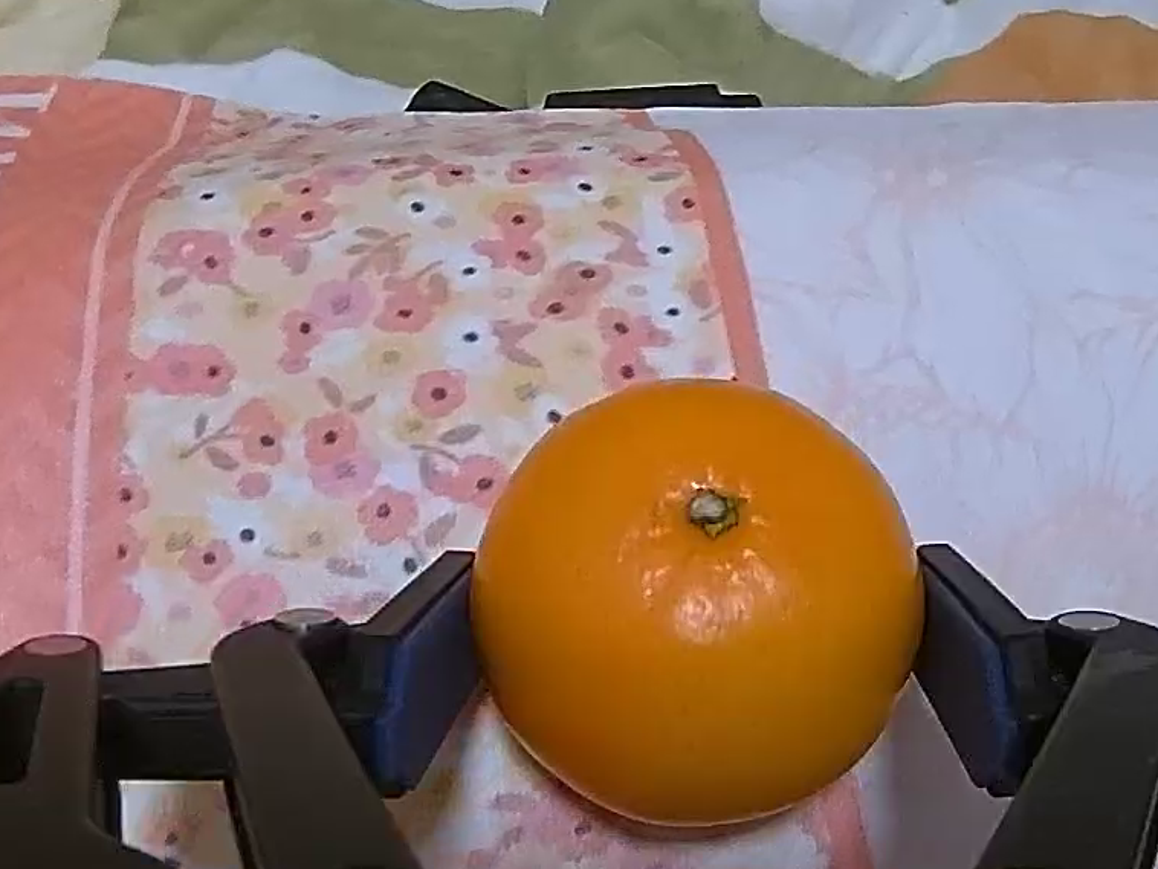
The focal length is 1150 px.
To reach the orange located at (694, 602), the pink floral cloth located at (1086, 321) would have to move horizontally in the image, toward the left.
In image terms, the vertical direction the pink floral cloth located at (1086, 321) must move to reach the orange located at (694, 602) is down.
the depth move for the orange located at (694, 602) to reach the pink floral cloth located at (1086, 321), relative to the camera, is farther
